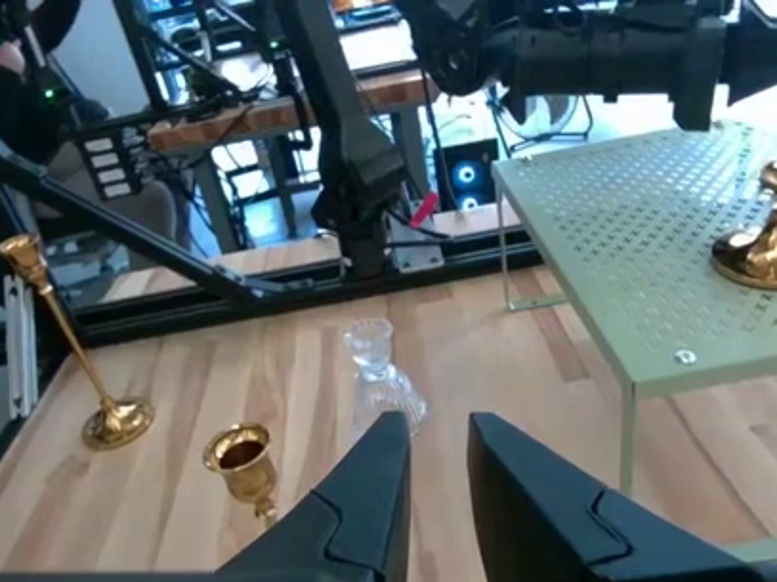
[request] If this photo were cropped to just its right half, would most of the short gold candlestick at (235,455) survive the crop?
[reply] no
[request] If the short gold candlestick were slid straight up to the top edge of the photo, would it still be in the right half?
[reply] no
